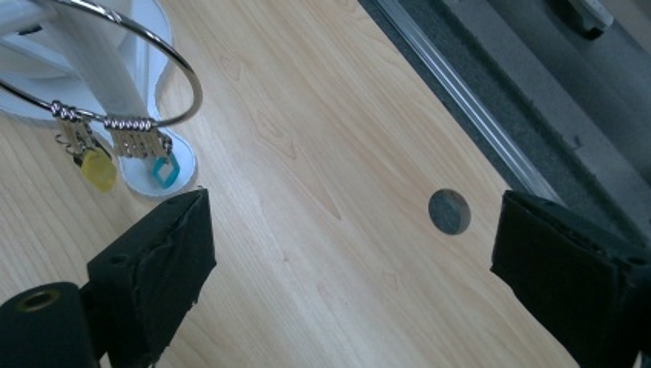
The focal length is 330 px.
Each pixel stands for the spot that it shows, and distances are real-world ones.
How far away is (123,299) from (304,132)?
0.927ft

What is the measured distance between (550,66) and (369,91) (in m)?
1.438

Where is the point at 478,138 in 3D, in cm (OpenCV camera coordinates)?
(54.7, -16.1, 118.9)

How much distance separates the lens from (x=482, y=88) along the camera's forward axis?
127.1 centimetres

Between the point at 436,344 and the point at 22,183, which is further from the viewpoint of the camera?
the point at 436,344

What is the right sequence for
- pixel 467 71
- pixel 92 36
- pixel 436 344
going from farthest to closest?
pixel 467 71 → pixel 436 344 → pixel 92 36

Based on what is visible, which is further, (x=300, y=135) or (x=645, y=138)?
(x=645, y=138)

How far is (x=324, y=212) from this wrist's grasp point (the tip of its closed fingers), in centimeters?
20.2

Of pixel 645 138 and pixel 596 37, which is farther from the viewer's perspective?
pixel 596 37

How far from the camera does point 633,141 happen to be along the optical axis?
4.585 ft

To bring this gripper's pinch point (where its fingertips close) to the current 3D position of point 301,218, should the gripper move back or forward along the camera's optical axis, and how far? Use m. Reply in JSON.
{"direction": "forward", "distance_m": 0.193}

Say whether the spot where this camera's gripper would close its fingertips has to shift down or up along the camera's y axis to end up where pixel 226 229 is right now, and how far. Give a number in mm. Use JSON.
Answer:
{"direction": "down", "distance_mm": 32}

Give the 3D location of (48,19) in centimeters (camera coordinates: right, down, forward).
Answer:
(-10.4, -6.2, 12.4)

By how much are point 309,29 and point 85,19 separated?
0.901ft

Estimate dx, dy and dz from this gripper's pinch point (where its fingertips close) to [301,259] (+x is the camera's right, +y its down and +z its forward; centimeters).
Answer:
(-2.9, 6.1, 18.2)

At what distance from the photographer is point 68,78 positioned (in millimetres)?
278

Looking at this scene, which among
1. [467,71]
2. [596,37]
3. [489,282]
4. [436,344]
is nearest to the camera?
[436,344]

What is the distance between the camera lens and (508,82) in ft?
4.318

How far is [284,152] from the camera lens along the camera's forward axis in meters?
0.321

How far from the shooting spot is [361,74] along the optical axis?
37.4cm

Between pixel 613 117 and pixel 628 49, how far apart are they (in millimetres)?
457

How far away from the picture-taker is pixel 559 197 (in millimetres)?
1201

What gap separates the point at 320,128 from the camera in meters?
0.339

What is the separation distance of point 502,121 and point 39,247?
4.458 ft

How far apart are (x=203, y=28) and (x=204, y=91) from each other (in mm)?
73

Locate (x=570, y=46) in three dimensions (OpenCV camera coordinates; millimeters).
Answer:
(1100, -614, 1483)

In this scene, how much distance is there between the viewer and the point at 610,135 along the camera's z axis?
137.3cm
